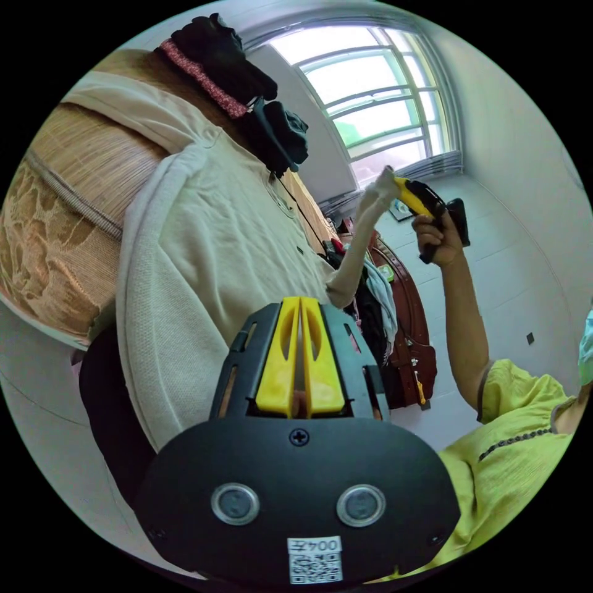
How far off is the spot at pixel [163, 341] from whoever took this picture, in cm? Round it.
Around 11cm.

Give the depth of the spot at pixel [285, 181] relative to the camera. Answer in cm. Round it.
Around 88cm.

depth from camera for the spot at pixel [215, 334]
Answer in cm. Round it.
Around 16cm.

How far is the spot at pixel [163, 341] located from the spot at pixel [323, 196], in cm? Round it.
Around 320cm.

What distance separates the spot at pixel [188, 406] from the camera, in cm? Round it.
Around 11cm.

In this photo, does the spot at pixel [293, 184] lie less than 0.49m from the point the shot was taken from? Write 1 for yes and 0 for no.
0

